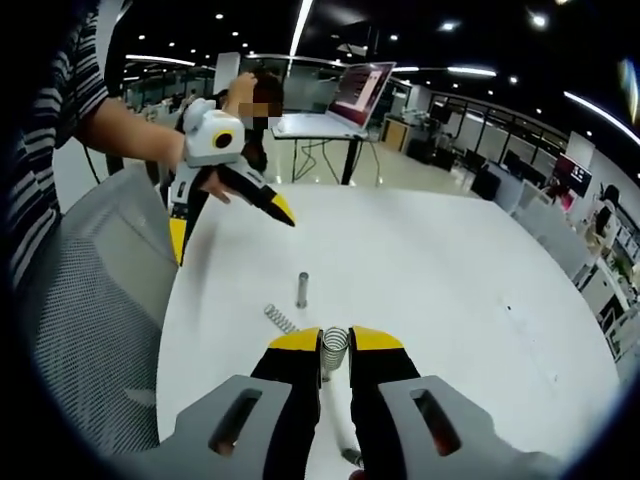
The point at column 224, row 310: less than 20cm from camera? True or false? False.
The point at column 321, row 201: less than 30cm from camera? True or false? False.
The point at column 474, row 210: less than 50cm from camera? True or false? False.
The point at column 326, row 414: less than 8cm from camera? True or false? False.
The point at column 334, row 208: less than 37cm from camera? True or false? False.
